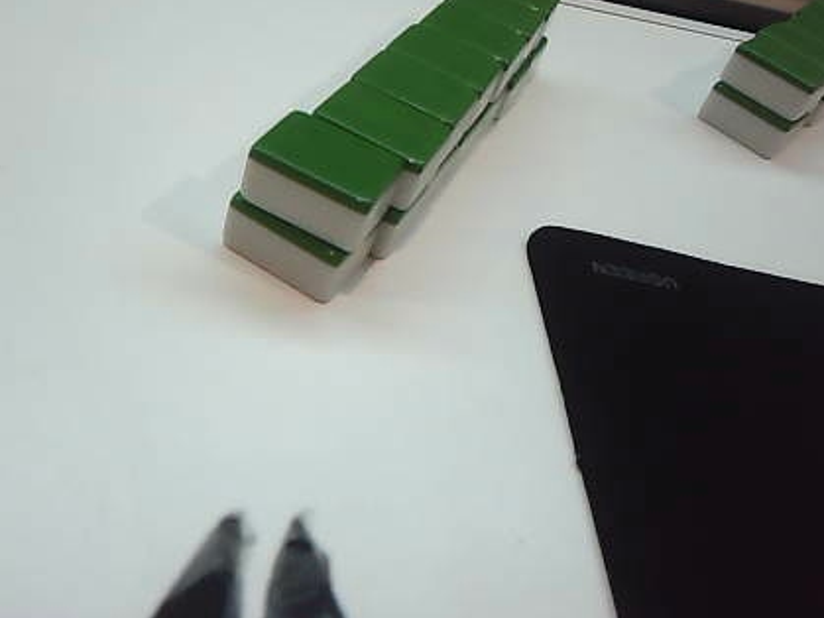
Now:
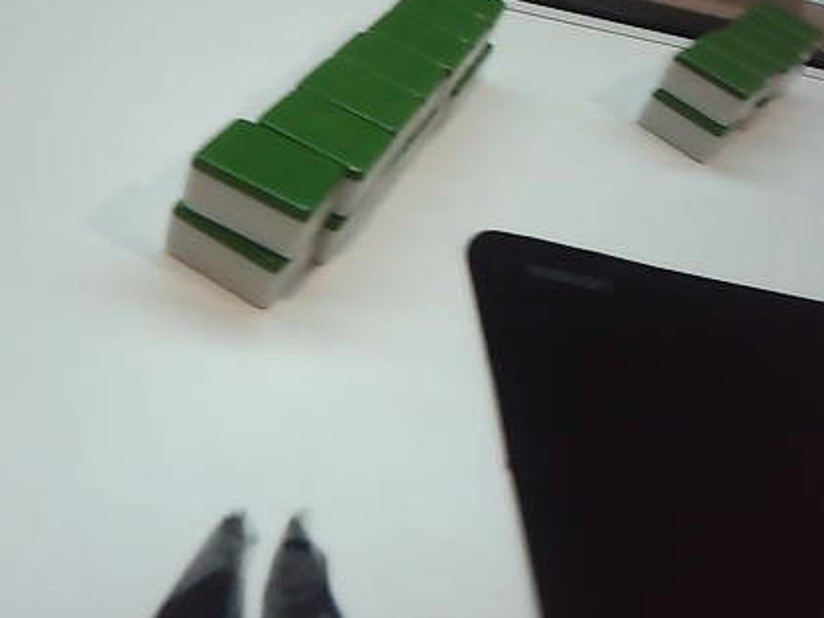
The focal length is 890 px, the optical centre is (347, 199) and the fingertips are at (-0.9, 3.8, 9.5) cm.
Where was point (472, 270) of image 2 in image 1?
[532, 266]
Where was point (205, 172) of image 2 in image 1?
[262, 163]
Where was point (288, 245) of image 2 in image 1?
[347, 238]
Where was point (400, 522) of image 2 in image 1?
[464, 520]
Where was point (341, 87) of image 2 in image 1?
[397, 80]
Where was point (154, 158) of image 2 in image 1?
[212, 151]
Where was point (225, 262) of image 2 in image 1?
[284, 255]
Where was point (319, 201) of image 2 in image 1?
[378, 194]
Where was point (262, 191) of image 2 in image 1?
[321, 182]
